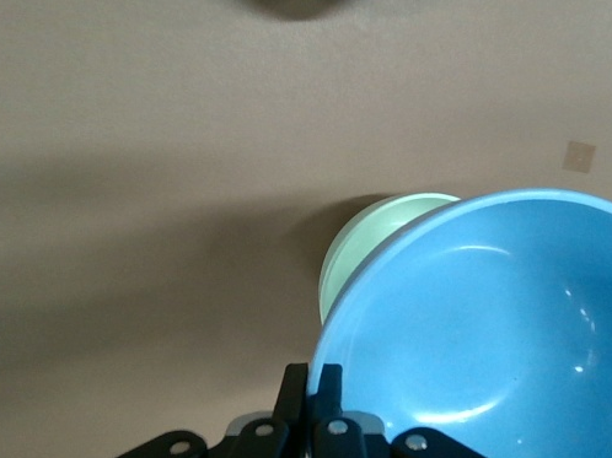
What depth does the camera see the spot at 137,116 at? 29 cm
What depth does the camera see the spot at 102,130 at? 29 cm
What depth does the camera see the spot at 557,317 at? 18 cm
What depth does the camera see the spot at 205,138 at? 30 cm
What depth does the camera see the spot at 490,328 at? 18 cm
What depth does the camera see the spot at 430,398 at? 19 cm
